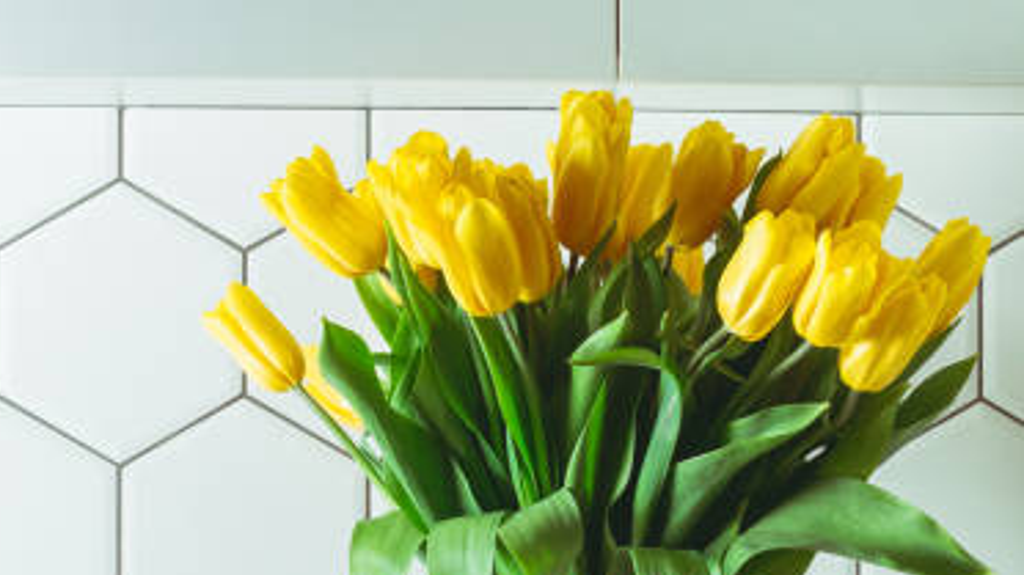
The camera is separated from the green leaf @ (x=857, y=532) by 1308 mm.
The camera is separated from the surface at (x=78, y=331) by 1605 mm.
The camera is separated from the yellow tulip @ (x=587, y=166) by 1323 mm.
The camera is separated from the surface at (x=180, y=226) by 1612 mm.
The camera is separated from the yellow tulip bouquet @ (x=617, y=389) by 1350 mm.
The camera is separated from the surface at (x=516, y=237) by 1294 mm.
